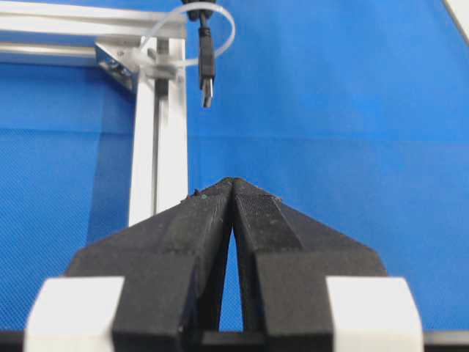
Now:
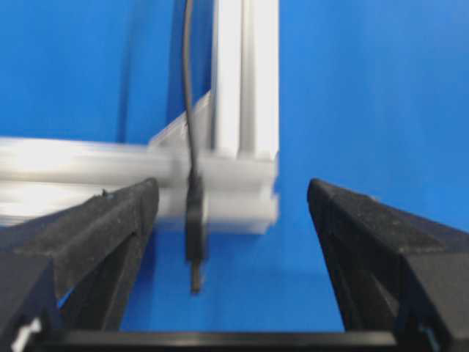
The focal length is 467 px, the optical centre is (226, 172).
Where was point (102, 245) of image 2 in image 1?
on the gripper
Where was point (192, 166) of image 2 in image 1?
out of view
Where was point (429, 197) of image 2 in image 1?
out of view
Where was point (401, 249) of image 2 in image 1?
on the gripper
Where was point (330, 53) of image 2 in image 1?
out of view
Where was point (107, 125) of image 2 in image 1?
out of view
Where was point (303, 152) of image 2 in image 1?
out of view
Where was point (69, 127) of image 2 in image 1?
out of view
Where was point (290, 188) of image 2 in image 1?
out of view
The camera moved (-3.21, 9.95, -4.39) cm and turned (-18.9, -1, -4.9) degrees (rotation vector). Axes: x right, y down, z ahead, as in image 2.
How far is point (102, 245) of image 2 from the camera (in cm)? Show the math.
In image 1: it moves with the camera, so can't triangulate
Depth by eye ≈ 10.3 cm
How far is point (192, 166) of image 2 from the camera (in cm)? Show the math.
In image 1: out of view, so can't triangulate
Depth by eye ≈ 20.7 cm
